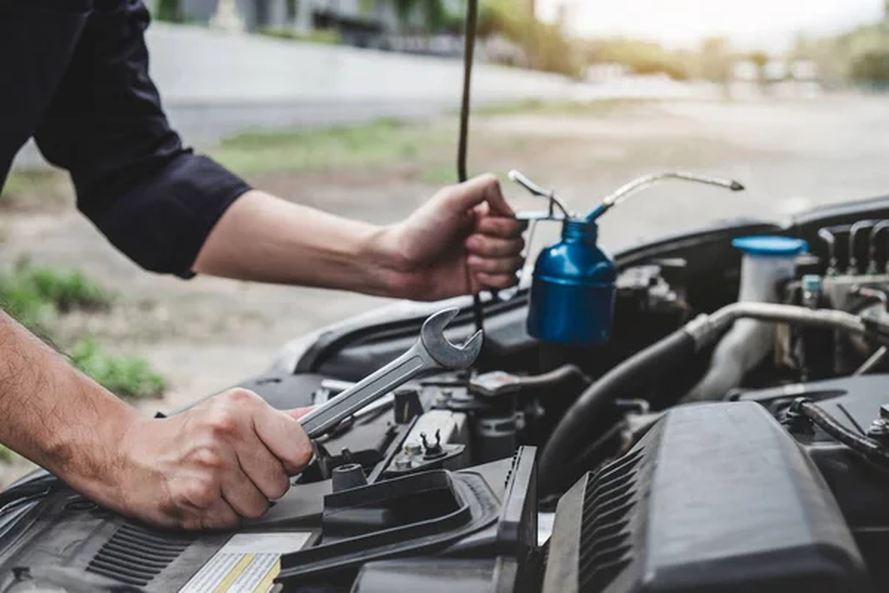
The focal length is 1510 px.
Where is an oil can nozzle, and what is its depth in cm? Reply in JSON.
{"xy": [654, 181], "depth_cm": 149.2}
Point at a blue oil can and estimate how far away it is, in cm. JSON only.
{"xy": [581, 266], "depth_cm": 144.4}
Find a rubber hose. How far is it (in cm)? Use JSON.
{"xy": [605, 399], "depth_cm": 149.3}
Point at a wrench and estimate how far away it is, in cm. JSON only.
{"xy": [397, 372], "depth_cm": 117.2}
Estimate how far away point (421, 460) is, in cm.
120.6
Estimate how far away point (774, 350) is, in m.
1.619
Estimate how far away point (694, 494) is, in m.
1.022
